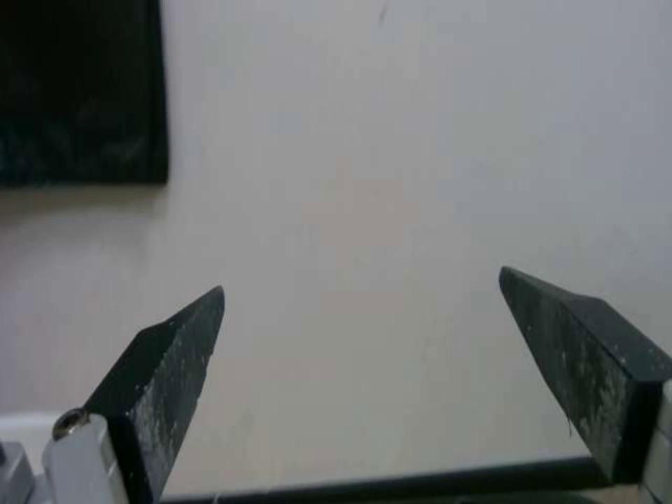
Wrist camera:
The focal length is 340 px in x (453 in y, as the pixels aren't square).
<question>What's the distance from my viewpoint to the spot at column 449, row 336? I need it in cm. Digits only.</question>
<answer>51.4</answer>
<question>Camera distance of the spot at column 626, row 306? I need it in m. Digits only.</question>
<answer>0.543</answer>
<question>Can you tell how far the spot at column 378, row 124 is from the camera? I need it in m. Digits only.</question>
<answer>0.440</answer>
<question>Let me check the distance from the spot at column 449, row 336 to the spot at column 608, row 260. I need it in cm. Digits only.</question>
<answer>26.9</answer>
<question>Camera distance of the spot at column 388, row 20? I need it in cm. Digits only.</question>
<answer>41.7</answer>
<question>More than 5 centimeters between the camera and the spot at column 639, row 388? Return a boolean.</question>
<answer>true</answer>
